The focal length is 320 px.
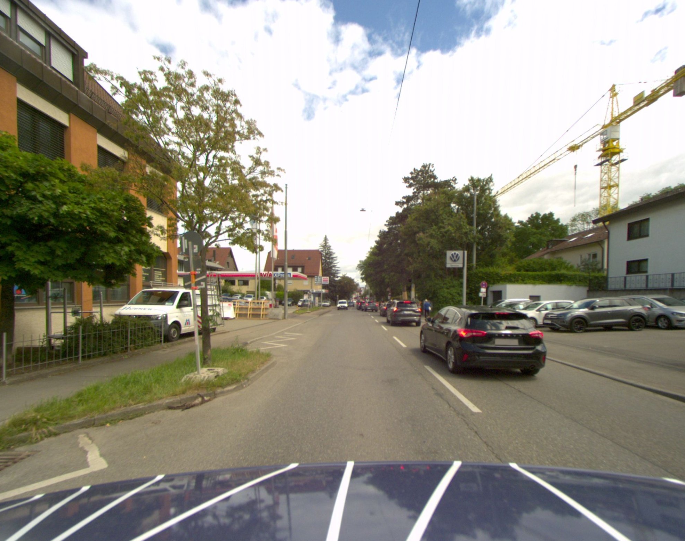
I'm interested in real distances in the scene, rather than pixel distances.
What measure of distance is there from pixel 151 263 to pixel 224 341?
579cm

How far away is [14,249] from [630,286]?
3238cm

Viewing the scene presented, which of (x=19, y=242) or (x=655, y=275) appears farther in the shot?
(x=655, y=275)

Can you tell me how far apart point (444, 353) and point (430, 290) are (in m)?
23.7

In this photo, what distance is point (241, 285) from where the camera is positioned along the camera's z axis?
74.5 meters

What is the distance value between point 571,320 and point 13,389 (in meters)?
17.7

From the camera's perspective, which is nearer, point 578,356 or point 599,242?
point 578,356

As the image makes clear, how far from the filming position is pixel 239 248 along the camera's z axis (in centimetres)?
724

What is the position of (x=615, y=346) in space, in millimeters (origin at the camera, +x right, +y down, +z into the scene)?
(9083, 2528, 10032)

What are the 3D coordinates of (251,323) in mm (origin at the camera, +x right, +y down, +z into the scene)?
(-6189, 3716, 21672)

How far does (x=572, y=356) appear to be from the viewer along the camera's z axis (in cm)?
875

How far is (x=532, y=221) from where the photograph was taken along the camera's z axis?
7914 centimetres

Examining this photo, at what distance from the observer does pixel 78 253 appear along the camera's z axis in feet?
20.7

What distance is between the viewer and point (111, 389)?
5.14m

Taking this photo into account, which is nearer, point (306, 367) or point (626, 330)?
point (306, 367)

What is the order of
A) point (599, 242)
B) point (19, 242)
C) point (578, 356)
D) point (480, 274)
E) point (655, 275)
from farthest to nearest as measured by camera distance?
point (599, 242) > point (480, 274) > point (655, 275) > point (578, 356) > point (19, 242)

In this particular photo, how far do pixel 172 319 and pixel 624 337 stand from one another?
55.4 feet

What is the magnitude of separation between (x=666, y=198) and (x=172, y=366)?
28.7 meters

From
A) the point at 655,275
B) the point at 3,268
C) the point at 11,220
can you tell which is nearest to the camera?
the point at 11,220

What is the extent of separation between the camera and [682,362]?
7484 mm

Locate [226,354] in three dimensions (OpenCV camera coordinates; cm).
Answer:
(-320, 233, 864)

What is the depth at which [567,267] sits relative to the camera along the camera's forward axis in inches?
1178

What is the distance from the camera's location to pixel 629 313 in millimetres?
13481
